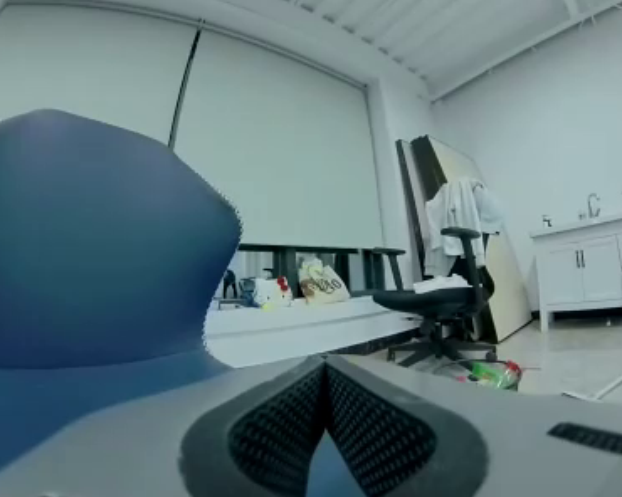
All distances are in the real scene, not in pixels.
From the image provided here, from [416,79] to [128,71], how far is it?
2994 millimetres

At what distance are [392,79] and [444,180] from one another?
144.1 centimetres

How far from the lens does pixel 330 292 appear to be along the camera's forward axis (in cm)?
173.2

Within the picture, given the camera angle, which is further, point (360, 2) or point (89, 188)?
point (360, 2)

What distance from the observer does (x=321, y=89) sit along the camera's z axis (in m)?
2.131

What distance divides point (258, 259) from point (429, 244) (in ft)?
3.988

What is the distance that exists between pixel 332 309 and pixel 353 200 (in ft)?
3.203

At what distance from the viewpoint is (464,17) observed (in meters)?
1.689

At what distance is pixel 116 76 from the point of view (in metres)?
1.274

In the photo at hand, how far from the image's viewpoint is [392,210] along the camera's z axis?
218.7 cm

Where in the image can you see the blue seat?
[338, 494]

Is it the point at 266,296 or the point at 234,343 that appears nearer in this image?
the point at 234,343

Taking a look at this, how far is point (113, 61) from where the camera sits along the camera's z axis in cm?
125.5

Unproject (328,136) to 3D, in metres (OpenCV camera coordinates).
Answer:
(0.149, -0.974, 2.080)

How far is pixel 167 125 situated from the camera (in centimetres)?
144.7

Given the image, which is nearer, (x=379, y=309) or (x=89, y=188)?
(x=89, y=188)

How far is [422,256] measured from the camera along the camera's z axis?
2.017 metres

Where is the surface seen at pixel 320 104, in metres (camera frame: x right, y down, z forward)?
(0.076, -1.301, 2.092)
